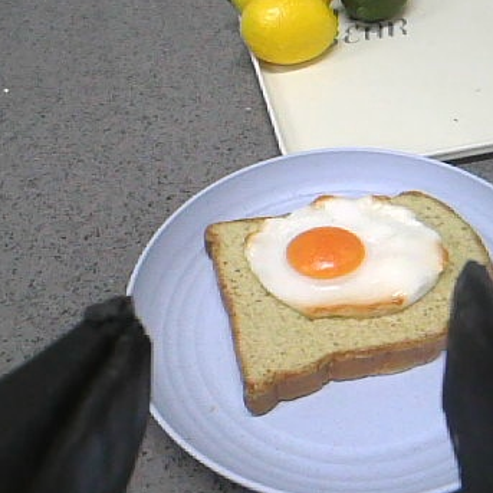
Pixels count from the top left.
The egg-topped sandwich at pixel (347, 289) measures 13.7 cm across.
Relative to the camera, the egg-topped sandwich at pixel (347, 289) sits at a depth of 34.5 cm.
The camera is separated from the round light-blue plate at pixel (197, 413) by 32.1 cm.
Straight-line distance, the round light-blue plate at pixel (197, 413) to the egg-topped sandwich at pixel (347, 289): 9.0 cm.
